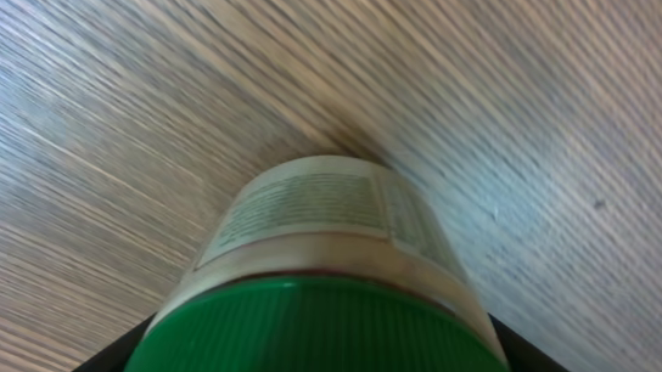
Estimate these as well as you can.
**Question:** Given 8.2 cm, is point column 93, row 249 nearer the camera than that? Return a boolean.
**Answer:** false

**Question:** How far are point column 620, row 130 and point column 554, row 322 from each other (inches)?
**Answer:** roughly 3.3 in

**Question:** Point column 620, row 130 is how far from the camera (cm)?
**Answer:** roughly 13.0 cm

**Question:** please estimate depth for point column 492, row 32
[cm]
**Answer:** roughly 11.2 cm

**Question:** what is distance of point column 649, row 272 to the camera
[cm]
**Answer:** roughly 16.0 cm

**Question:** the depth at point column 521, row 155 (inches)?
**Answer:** roughly 5.1 in

